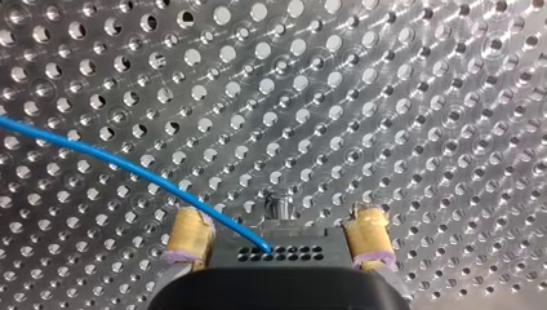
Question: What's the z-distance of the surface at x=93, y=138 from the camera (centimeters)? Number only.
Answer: 23.9

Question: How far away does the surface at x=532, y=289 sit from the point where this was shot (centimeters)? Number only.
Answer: 29.2

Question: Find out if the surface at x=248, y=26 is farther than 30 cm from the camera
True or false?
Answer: False.

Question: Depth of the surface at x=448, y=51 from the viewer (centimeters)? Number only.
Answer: 21.9

